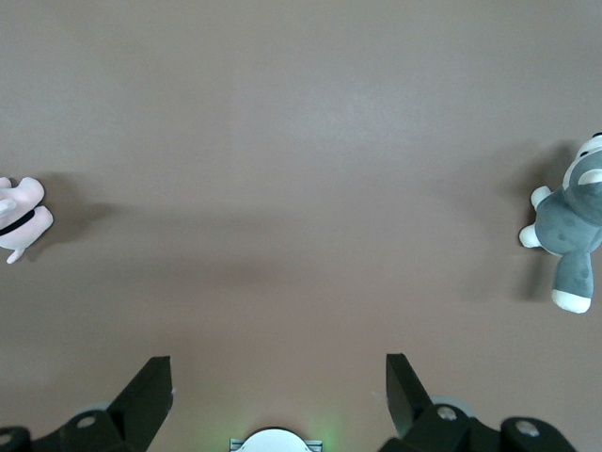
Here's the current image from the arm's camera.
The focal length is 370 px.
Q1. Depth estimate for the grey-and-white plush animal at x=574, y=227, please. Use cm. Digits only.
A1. 57.3

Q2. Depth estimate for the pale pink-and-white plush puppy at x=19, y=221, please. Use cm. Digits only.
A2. 57.1

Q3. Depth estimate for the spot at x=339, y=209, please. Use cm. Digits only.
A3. 64.7

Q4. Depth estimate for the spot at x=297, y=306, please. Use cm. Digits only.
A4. 67.9

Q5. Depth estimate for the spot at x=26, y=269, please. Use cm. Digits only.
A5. 65.2

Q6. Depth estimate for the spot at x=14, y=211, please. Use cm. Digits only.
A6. 54.5

